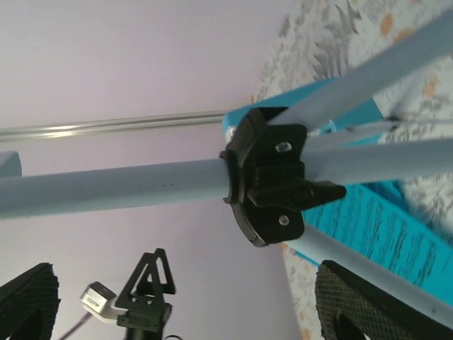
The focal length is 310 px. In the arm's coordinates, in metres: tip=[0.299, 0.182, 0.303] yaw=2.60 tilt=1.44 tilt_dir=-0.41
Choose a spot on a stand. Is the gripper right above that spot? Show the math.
Stand: pixel (264, 151)
Spot straight below the gripper: right of the picture
Offset right in the picture ≈ -0.044 m
Offset up in the picture ≈ 0.019 m
Picture right, in the arm's axes = (cos(yaw), sin(yaw)) = (cos(2.60), sin(2.60)) = (-0.857, 0.516)
Picture up, in the arm's axes = (-sin(yaw), cos(yaw)) = (-0.516, -0.857)
Move = offset right × picture right + offset up × picture up = -0.044 × (-0.857, 0.516) + 0.019 × (-0.516, -0.857) = (0.028, -0.039) m
Goal = tip + move = (0.299, 0.182) + (0.028, -0.039) = (0.327, 0.143) m
Length of the move = √(0.028² + (-0.039)²) = 0.048 m
Lined up (within 0.02 m)? 0.048 ≥ 0.02, so no
